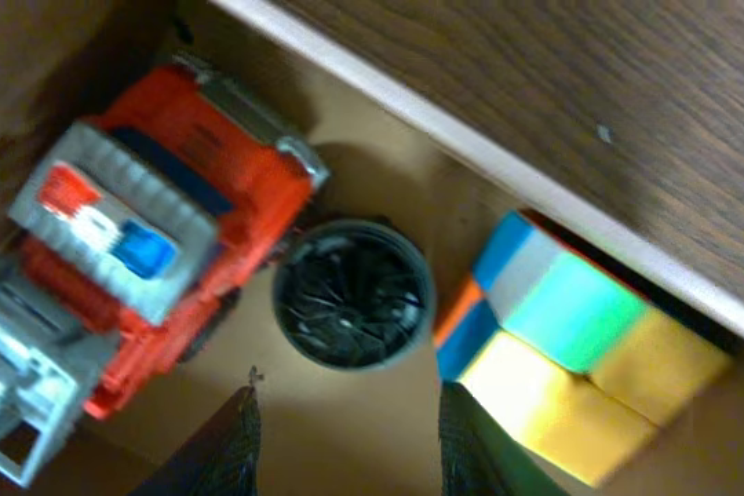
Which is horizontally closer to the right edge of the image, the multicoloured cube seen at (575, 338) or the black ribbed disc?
The multicoloured cube.
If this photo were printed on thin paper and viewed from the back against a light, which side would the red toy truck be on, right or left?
Right.
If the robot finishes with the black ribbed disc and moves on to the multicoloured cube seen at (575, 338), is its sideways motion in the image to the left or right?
Right.
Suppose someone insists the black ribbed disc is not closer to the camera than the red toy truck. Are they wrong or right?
Right.
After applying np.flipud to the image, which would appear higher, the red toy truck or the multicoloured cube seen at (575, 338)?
The multicoloured cube.
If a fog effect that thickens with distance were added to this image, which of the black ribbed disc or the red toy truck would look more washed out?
The black ribbed disc.
